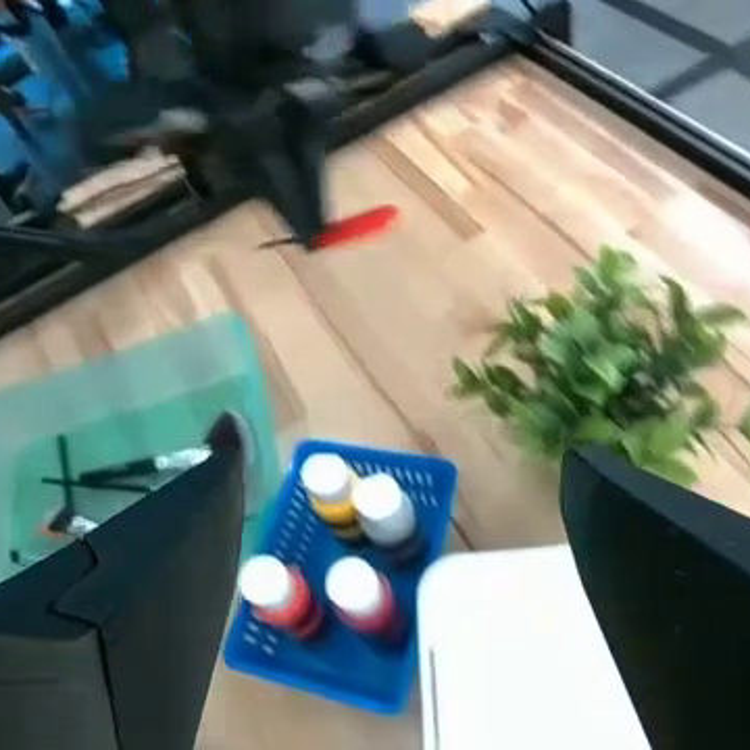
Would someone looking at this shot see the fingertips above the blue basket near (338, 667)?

Yes.

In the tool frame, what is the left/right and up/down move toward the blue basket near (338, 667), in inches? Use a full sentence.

The sideways and vertical offset from the gripper's axis to the blue basket near (338, 667) is 0.8 in left and 10.8 in down.

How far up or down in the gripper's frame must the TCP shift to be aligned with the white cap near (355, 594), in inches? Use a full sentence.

The up/down offset of the white cap near (355, 594) from the tool axis, in the gripper's frame, is 7.2 in down.

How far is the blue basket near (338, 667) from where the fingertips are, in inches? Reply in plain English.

Straight-line range from the fingertips to the blue basket near (338, 667): 14.5 in.

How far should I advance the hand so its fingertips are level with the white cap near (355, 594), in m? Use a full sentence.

The gripper's remaining advance to be level with the white cap near (355, 594) is 0.200 m.

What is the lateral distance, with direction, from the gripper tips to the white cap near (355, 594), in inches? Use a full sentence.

The side-to-side move that centers the gripper on the white cap near (355, 594) is 0.4 in left.

